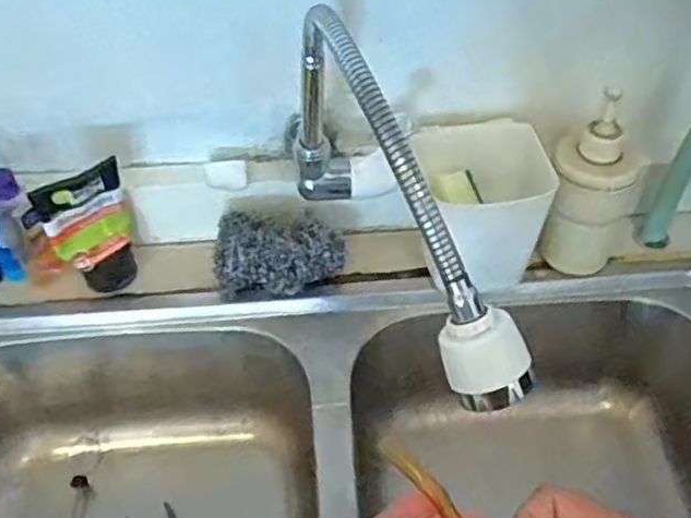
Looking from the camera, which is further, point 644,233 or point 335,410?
point 644,233

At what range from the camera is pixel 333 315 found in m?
0.68

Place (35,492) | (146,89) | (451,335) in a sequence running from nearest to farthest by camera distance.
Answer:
(451,335) → (146,89) → (35,492)

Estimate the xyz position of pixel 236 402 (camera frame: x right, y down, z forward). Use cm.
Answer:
(-11.1, 14.7, 73.8)

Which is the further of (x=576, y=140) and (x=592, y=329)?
(x=592, y=329)

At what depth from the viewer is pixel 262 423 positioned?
746mm

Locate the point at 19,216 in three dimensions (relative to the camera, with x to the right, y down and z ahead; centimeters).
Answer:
(-27.6, -3.6, 62.4)

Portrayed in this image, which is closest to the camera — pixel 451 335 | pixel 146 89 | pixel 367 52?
pixel 451 335

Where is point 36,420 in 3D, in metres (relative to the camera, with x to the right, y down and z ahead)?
(-0.308, 0.161, 0.733)

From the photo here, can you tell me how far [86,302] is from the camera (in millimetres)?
692

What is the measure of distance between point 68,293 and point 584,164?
49.3 centimetres

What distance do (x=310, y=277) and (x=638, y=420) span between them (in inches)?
14.59

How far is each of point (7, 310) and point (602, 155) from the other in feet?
1.79

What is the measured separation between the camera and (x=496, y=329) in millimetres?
398

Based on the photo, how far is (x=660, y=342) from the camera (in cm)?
68.2

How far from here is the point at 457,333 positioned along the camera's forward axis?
39.9cm

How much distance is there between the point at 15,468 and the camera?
71.7 centimetres

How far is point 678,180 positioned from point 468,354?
383 millimetres

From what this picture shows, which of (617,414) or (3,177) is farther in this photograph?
(617,414)

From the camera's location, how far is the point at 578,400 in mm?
762

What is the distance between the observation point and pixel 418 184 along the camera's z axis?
38.8cm

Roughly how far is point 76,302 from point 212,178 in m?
0.17

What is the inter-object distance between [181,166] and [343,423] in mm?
281
